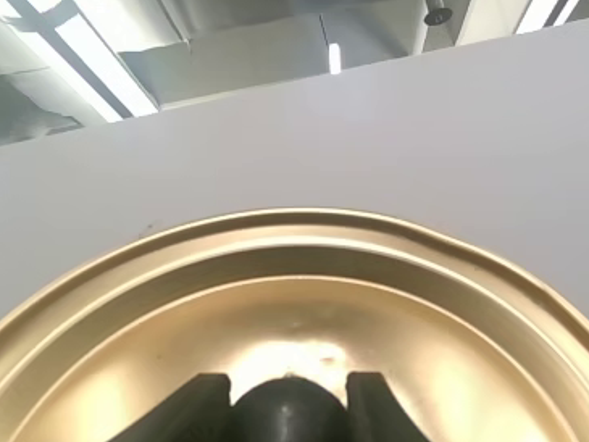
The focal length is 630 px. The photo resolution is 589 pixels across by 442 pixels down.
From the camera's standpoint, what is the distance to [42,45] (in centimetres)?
236.9

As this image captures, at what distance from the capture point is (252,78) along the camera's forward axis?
10.540 ft

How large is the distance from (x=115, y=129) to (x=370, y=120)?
0.174 meters

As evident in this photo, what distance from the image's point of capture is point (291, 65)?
3188 millimetres

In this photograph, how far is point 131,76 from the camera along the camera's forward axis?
2859 mm

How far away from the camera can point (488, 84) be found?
0.424 m

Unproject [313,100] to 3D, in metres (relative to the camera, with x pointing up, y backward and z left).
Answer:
(0.082, -0.433, -0.014)

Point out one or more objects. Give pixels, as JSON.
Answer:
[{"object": "gold lid", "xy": [523, 392]}]

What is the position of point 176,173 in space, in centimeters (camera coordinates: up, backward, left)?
(3.0, -41.3, 7.4)

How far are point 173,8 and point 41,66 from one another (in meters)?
0.655

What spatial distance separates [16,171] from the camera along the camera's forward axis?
1.436 feet

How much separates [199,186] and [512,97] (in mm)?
215

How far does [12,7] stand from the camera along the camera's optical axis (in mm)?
2122

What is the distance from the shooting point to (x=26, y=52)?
264.4 cm
